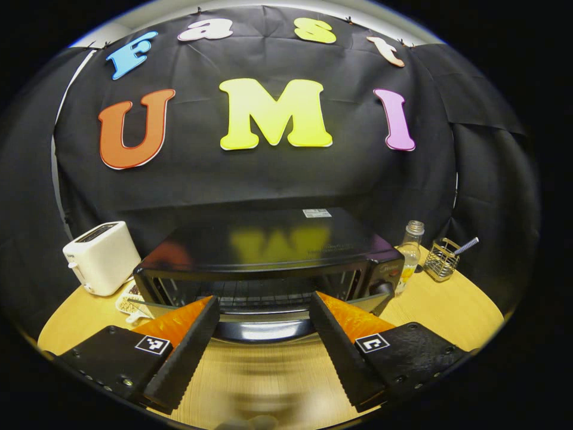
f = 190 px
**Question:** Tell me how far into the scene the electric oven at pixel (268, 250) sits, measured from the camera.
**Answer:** ~207 millimeters

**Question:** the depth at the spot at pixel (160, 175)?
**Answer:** ~465 millimeters

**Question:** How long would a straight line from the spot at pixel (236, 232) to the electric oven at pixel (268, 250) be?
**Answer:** ~76 millimeters

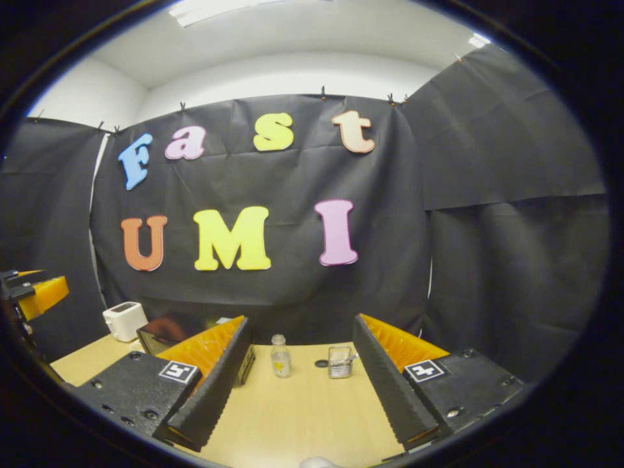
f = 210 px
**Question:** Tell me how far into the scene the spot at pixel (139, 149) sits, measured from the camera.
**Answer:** ~748 millimeters

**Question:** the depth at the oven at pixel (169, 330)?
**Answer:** ~472 millimeters

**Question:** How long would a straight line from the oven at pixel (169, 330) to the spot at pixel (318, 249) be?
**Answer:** ~646 millimeters

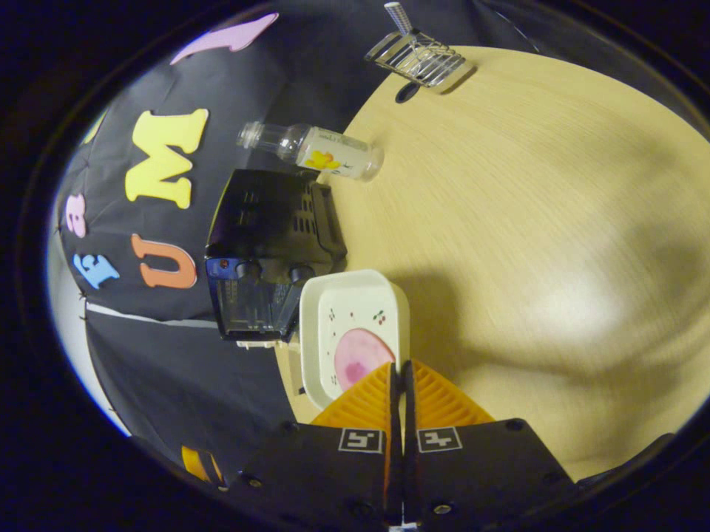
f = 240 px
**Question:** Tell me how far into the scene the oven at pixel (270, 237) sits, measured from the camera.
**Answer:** ~282 millimeters

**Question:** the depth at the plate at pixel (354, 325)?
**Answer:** ~192 millimeters

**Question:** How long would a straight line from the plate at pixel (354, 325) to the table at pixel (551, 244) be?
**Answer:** ~163 millimeters

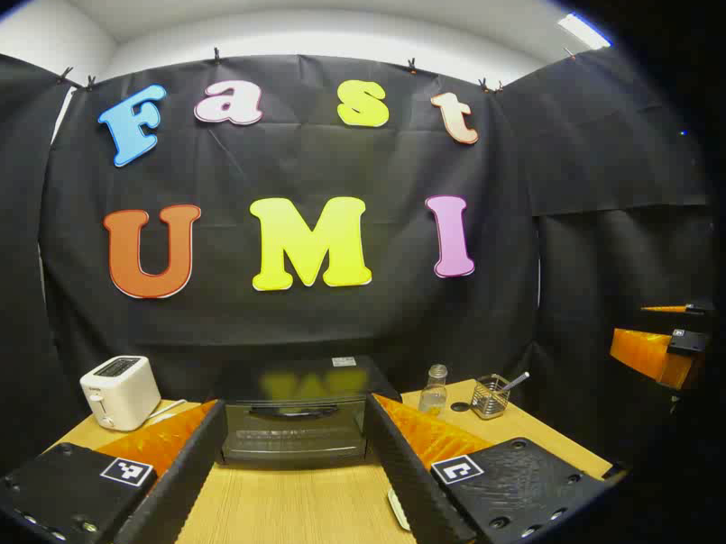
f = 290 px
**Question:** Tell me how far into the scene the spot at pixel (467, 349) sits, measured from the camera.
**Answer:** ~893 millimeters

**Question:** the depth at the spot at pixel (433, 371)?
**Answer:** ~530 millimeters

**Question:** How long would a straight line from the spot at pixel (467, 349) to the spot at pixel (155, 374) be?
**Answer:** ~973 millimeters

